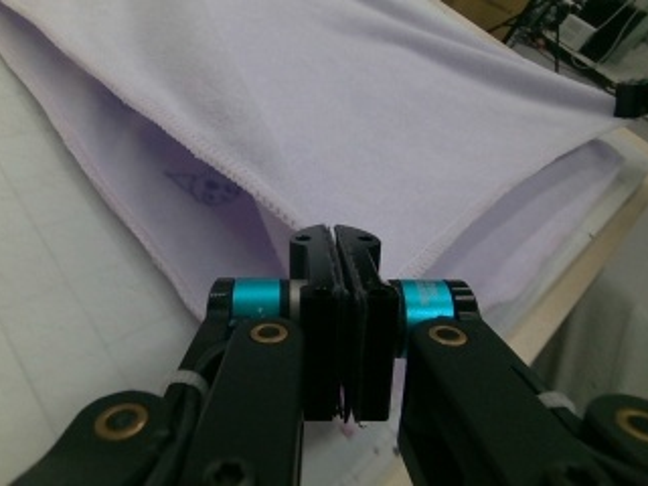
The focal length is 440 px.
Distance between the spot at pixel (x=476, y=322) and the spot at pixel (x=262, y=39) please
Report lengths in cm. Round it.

25 centimeters

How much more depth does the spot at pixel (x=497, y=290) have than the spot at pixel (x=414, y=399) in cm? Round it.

13 centimeters

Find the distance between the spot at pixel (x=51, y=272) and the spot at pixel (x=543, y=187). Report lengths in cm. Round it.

27 centimeters

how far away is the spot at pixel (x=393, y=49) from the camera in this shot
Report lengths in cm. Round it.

34 centimeters

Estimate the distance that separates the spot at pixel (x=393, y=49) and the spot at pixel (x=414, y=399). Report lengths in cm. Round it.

32 centimeters

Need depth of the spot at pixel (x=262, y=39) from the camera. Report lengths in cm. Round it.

27 centimeters

